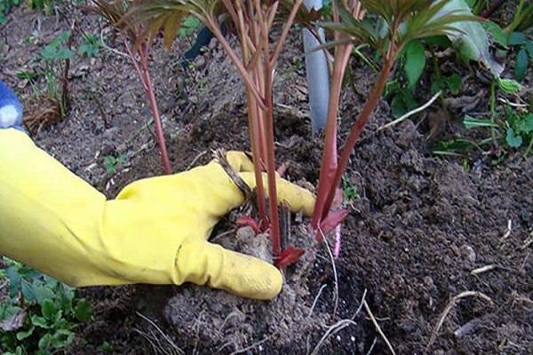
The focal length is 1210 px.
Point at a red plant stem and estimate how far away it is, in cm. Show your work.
Position in the image: (271, 151)
Edges: (264, 28), (276, 257)
Span in pixels = √((276 − 264)² + (257 − 28)²) = 229 px
Actual span ≈ 17.6 cm
Depth = focal length × actual span / span in pixels = 1210 × 17.6 / 229 = 93.0 cm
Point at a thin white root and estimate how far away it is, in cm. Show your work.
Position in the image: (334, 274)
Edges: (319, 227), (334, 318)
Span in pixels = √((334 − 319)² + (318 − 227)²) = 92 px
Actual span ≈ 7.5 cm
Depth = focal length × actual span / span in pixels = 1210 × 7.5 / 92 = 98.6 cm
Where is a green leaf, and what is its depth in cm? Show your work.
Position in the image: (414, 62)
Edges: (412, 87), (416, 41)
Span in pixels = √((416 − 412)² + (87 − 41)²) = 46 px
Actual span ≈ 4.5 cm
Depth = focal length × actual span / span in pixels = 1210 × 4.5 / 46 = 118.4 cm
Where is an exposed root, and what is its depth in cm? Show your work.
Position in the image: (449, 308)
Edges: (425, 346), (477, 291)
Span in pixels = √((477 − 425)² + (346 − 291)²) = 76 px
Actual span ≈ 6.1 cm
Depth = focal length × actual span / span in pixels = 1210 × 6.1 / 76 = 97.1 cm
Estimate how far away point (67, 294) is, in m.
1.101
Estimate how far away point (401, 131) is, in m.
1.170
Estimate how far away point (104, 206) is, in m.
0.927
